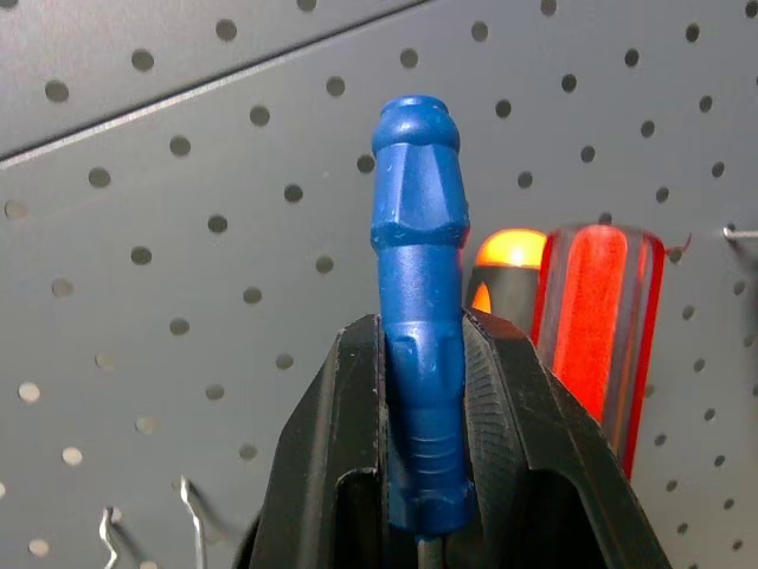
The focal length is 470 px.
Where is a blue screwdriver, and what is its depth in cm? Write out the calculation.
Position in the image: (417, 321)
Opposite edges: (417, 95), (425, 541)
Size in pixels = sqrt((425 - 417)**2 + (541 - 95)**2) = 446 px
Actual size ~ 9.0 cm
Distance = focal length * actual size / size in pixels = 470 * 9.0 / 446 = 9.5 cm
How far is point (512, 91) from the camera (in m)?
0.175
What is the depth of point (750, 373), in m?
0.226
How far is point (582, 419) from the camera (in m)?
0.067
